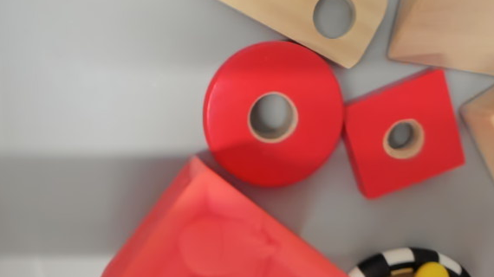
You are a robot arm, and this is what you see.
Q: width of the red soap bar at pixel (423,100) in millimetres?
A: 36
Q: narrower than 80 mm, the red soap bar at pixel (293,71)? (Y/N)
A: Y.
